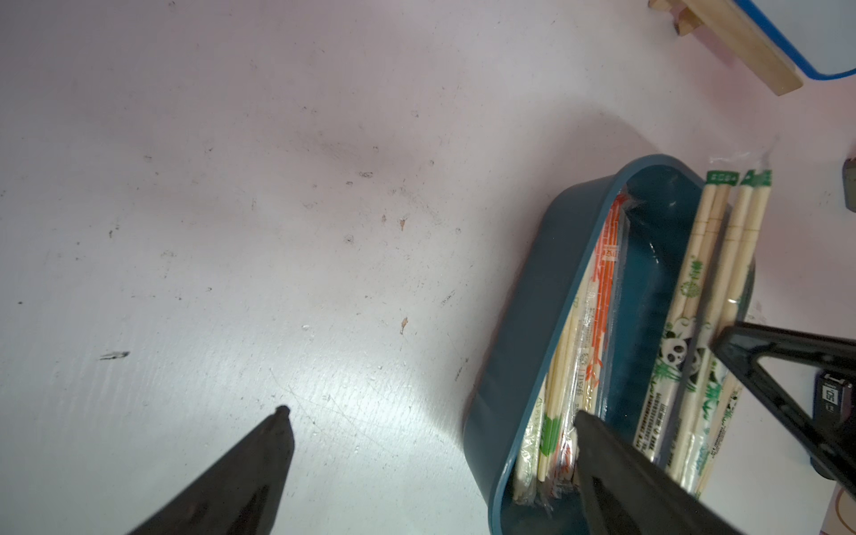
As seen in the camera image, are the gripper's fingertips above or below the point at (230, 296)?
Below

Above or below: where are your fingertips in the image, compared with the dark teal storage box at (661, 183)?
Below

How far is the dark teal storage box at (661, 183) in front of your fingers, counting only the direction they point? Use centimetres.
13.5 cm

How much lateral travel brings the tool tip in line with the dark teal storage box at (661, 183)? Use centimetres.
Right by 15.3 cm

